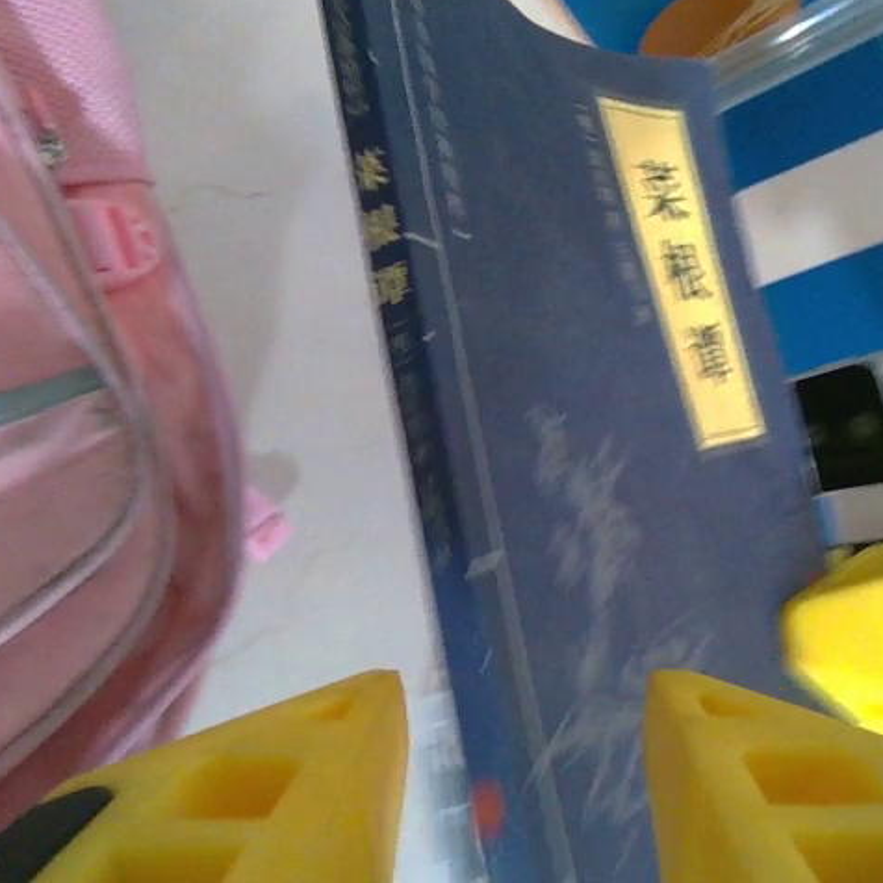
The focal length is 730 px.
(1) Which way should the wrist camera pan, left or right, to push the book at column 609, row 447 out of the image soonest?
Solution: left
(2) Should a rope on the book at column 609, row 447 be pulled leftwards to centre it in the frame?
Solution: yes
(3) With x growing to the right, is centre_x minus the bag fabric at column 80, row 503's x less than zero?
Solution: no
